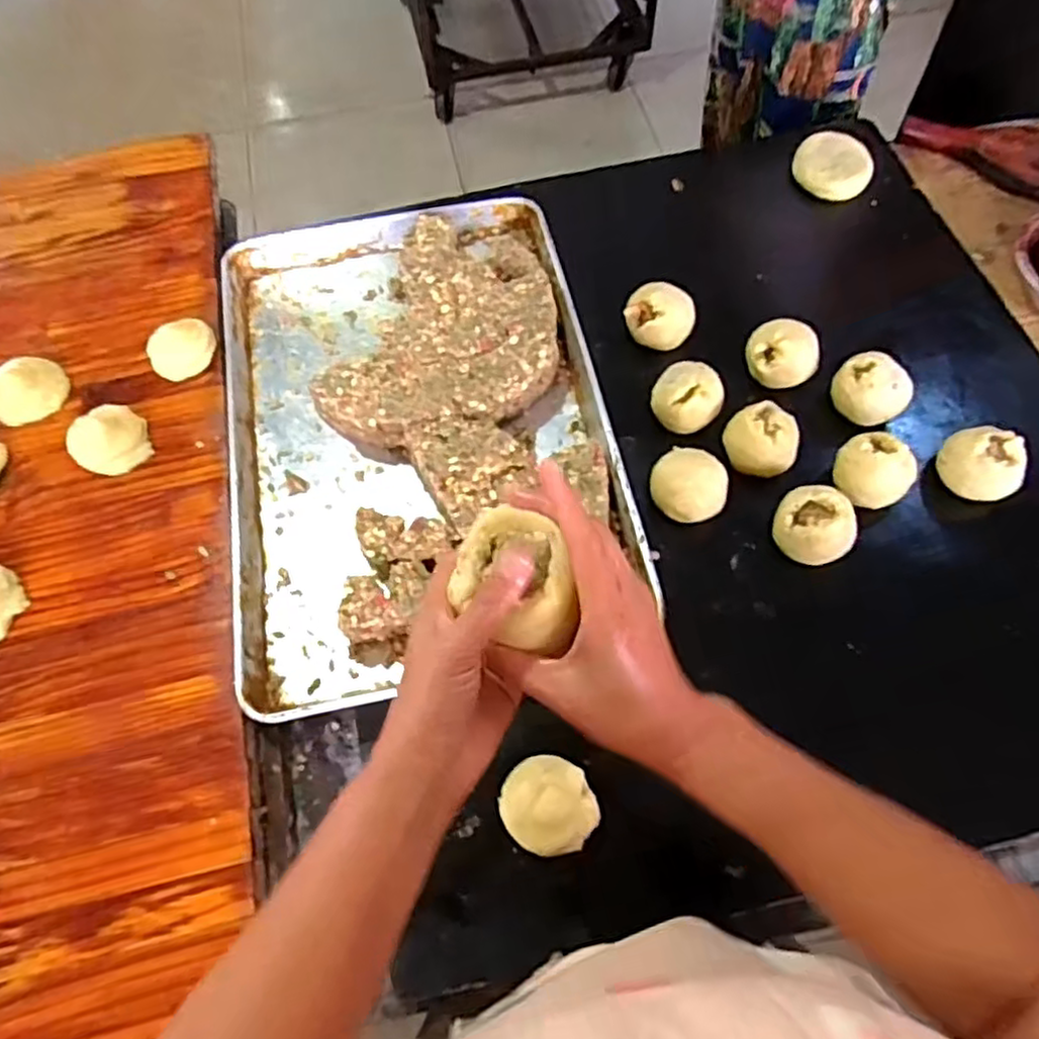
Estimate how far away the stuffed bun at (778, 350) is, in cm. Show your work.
Edge pixels: (745, 354), (820, 354)
Real size ≈ 8.5 cm
Size in pixels = 820 − 745 = 75 px
Focal length ≈ 700 px
Depth = focal length × real size / size in pixels = 700 × 8.5 / 75 = 79.3 cm
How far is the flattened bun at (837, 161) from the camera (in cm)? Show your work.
Edge pixels: (790, 166), (874, 166)
Real size ≈ 11.3 cm
Size in pixels = 874 − 790 = 84 px
Depth = focal length × real size / size in pixels = 700 × 11.3 / 84 = 94.2 cm
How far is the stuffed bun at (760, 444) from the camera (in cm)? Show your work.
Edge pixels: (721, 439), (799, 439)
Real size ≈ 8.3 cm
Size in pixels = 799 − 721 = 78 px
Depth = focal length × real size / size in pixels = 700 × 8.3 / 78 = 74.5 cm
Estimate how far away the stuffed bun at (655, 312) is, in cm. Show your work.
Edge pixels: (623, 316), (696, 316)
Real size ≈ 8.5 cm
Size in pixels = 696 − 623 = 73 px
Depth = focal length × real size / size in pixels = 700 × 8.5 / 73 = 81.5 cm
